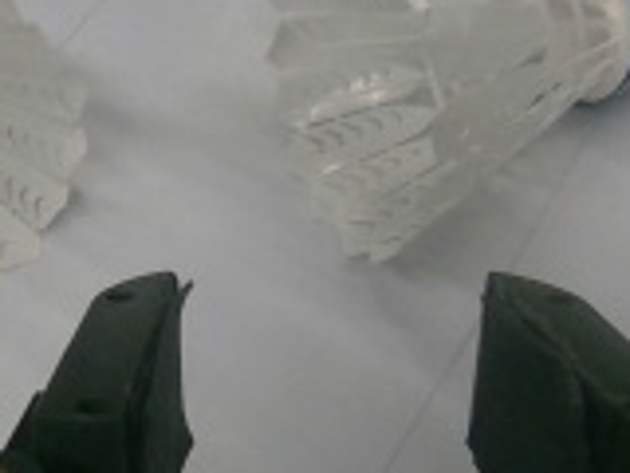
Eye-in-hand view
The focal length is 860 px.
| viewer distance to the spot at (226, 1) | 21.4 centimeters |
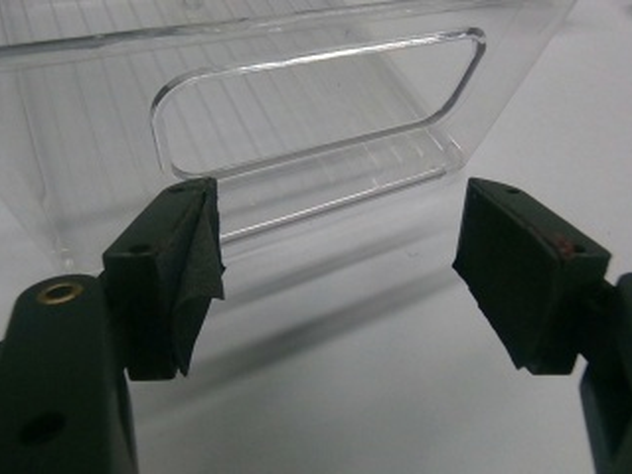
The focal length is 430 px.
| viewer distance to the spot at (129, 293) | 7.2 centimeters |
